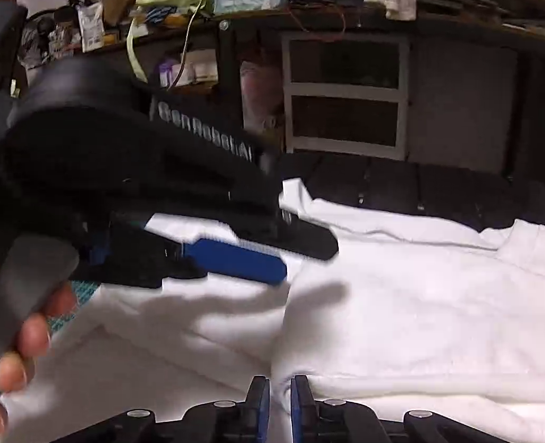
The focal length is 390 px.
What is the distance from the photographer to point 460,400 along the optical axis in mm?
137

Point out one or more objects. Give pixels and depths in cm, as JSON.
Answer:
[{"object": "cluttered dark shelf", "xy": [389, 16], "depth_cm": 78.9}]

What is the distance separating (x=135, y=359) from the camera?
197 millimetres

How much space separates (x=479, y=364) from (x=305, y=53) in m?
1.342

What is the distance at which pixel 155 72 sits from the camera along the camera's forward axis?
1.418 metres

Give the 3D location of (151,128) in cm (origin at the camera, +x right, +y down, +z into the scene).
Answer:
(-3.2, -2.6, 10.2)

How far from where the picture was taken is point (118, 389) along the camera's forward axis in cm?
18.0

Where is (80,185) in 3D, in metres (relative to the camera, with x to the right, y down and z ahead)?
(-0.060, -0.013, 0.115)

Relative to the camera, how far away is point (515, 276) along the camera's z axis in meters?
0.215

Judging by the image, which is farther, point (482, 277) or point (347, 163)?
point (347, 163)

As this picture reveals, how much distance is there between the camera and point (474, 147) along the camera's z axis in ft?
4.610

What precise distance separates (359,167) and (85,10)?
1553 millimetres

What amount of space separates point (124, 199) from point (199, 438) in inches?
3.39

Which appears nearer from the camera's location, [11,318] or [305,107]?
[11,318]

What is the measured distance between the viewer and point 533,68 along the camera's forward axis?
3.742 ft

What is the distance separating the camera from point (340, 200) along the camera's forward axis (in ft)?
1.237

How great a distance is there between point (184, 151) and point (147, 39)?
1.462 metres

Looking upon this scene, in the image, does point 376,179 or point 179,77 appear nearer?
point 376,179
